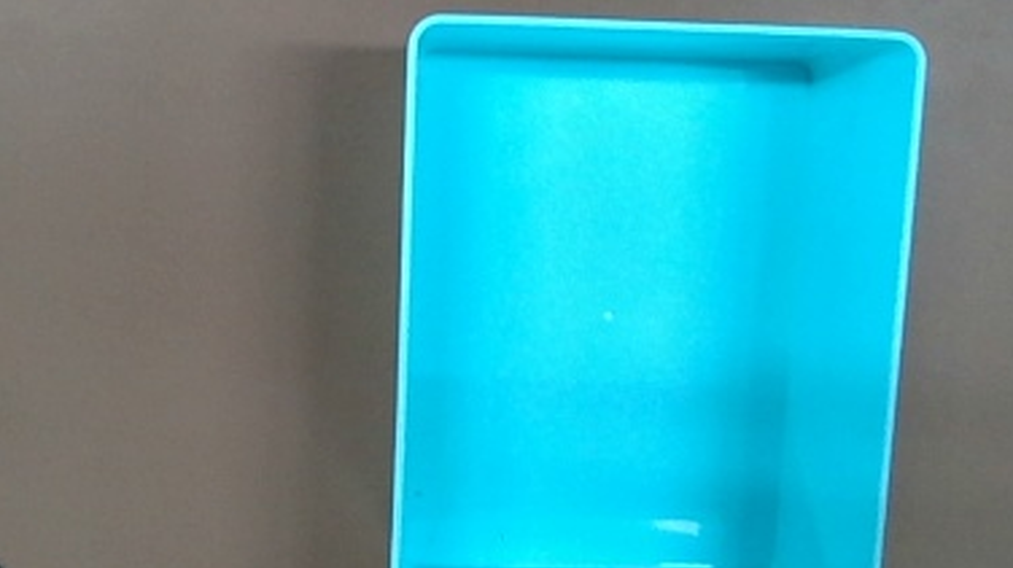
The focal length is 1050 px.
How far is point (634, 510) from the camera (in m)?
0.61
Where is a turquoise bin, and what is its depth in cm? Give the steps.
Position in the image: (656, 232)
Edge pixels: (400, 343), (898, 361)
Size in the image = √((898 - 400)² + (361 - 343)²) = 498 px
Physical size ≈ 25.5 cm
Distance from the camera = focal length × physical size / size in the image = 1050 × 25.5 / 498 = 53.8 cm
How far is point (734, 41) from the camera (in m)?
0.50
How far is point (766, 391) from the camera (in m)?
0.60
